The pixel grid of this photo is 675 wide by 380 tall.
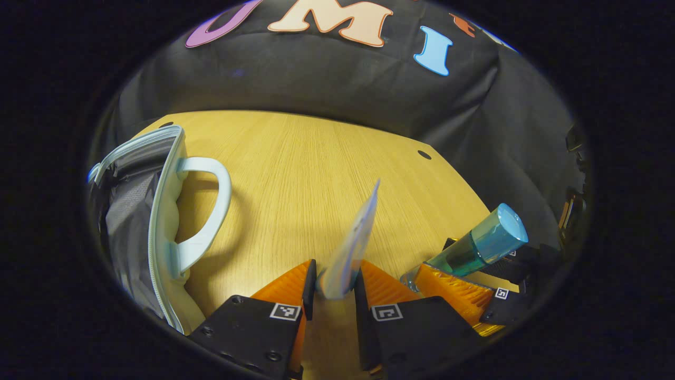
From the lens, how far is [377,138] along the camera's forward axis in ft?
1.532

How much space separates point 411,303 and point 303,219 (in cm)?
14.8

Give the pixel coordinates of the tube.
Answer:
(352, 244)

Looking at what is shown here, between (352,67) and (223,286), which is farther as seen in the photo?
(352,67)

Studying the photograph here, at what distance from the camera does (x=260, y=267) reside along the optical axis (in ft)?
0.438

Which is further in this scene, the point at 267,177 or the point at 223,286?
the point at 267,177

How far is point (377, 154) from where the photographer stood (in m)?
0.374

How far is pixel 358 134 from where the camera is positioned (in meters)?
0.446

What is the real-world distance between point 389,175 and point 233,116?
462 millimetres

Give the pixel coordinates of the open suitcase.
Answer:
(153, 221)

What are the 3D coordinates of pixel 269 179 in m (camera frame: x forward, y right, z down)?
(0.222, -0.097, -0.021)

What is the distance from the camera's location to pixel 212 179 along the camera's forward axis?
192 millimetres

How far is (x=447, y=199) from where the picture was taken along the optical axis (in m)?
0.311

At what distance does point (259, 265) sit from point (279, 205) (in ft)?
0.281

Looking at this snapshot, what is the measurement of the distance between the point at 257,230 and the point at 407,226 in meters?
0.193

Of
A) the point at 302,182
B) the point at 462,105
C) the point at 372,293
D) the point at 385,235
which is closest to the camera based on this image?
the point at 372,293

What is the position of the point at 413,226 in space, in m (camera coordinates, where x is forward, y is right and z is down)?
(0.223, 0.110, 0.055)

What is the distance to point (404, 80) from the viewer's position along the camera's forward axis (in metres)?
0.382

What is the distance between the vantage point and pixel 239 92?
354 millimetres
